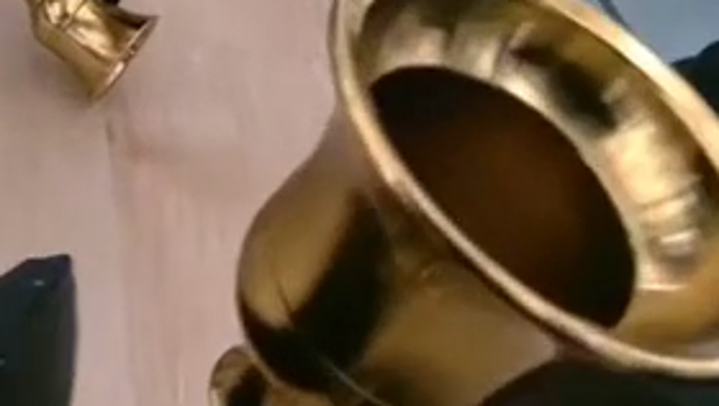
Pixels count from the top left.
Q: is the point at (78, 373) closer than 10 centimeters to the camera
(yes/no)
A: no
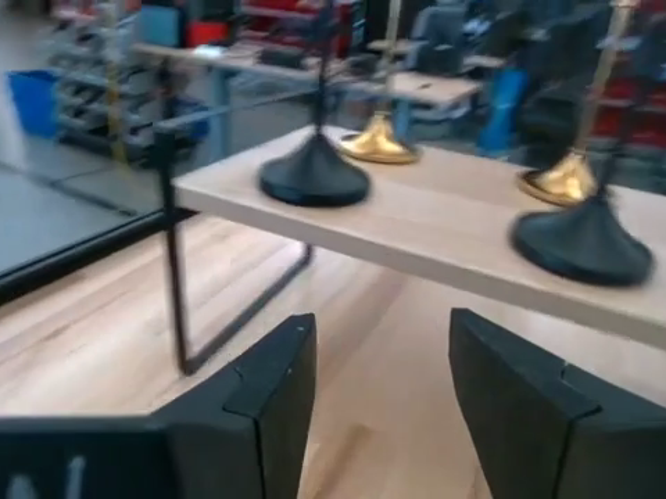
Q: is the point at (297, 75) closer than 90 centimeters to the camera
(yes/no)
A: no
